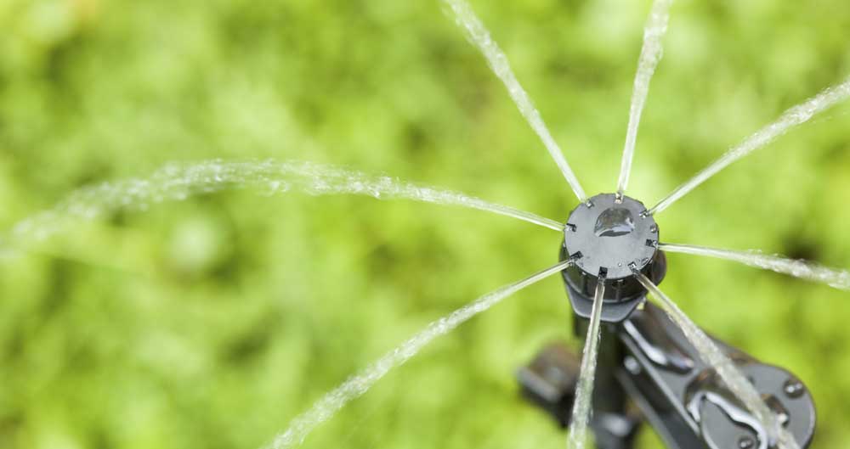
[request] What's the depth of the circular sprinkler cap at pixel [610, 253] in this frame? I need it in centimeters. Round it.
[reply] About 21 centimeters
[request] Checking: how far is the surface at [654, 361] from my camera right now? I need it in centimeters. Round it.
[reply] About 25 centimeters
[request] What's the depth of the surface at [626, 294] in this frame? I need it in centimeters. Round it.
[reply] About 22 centimeters
[request] Work out how far the surface at [649, 323] is from the camera's viewpoint. I need it in centimeters. Round it.
[reply] About 25 centimeters
[request] What is the depth value of the surface at [620, 366]? I need it in centimeters. Round it.
[reply] About 26 centimeters
